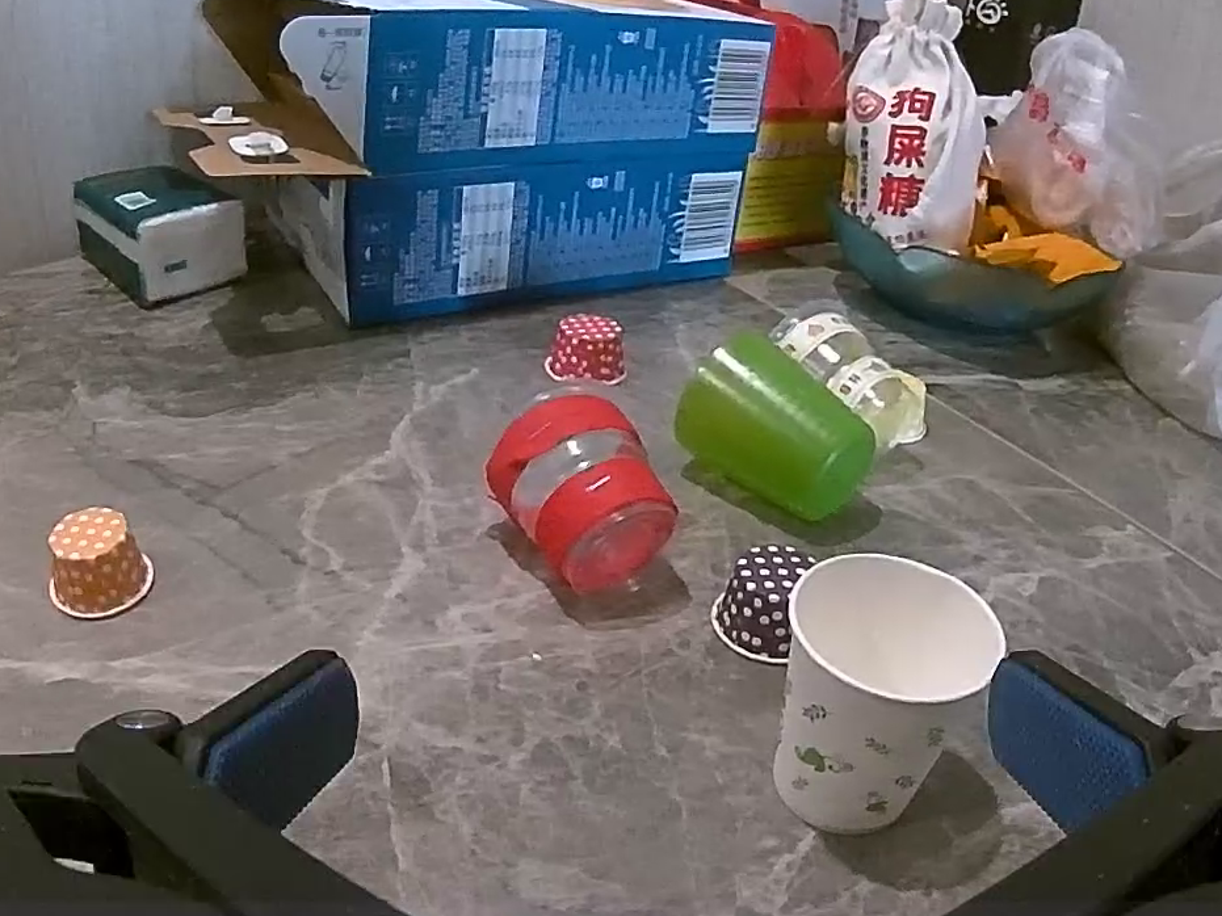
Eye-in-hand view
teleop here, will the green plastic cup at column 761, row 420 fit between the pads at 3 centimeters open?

No.

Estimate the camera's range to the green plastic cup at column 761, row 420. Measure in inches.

18.4 inches.

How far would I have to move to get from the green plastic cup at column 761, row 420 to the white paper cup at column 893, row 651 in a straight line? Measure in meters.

0.166 meters.

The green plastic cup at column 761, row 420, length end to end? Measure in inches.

3.9 inches.

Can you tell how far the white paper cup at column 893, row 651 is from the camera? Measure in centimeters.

32.6 centimeters.

